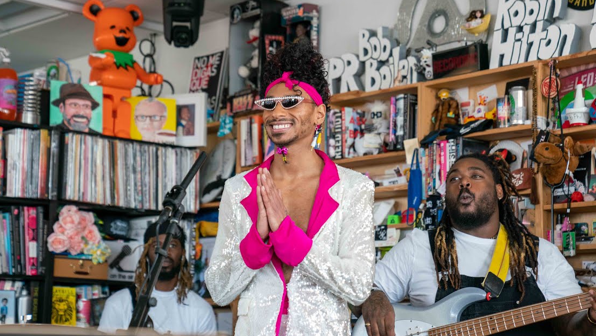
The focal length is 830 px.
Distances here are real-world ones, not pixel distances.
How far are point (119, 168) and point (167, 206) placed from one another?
2.39 m

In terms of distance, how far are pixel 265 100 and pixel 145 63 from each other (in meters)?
4.17

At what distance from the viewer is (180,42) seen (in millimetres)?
5174

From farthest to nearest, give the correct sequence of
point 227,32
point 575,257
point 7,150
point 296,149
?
point 227,32
point 7,150
point 575,257
point 296,149

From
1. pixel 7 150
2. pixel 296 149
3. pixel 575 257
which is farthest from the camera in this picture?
pixel 7 150

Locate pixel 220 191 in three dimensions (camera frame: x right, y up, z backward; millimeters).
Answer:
(-491, -149, -5233)

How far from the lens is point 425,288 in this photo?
10.4 ft

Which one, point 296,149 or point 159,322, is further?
point 159,322

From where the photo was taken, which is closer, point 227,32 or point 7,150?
point 7,150

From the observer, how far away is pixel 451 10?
172 inches

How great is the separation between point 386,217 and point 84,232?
1733 millimetres

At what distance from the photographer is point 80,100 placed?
15.9 feet

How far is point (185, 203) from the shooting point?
5.13 m

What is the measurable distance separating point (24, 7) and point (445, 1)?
2992 millimetres

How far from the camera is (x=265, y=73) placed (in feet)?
7.69

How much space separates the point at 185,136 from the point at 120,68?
593mm

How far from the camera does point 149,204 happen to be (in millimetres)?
5122

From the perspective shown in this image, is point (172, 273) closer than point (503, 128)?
No

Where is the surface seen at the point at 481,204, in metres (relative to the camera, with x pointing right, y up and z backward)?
(0.72, -0.14, -3.22)

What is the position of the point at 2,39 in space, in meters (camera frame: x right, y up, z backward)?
(-2.26, 0.98, -6.32)

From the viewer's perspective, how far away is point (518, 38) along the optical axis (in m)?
3.98

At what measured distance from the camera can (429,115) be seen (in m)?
4.27

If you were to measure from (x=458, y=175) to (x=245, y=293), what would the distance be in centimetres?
145
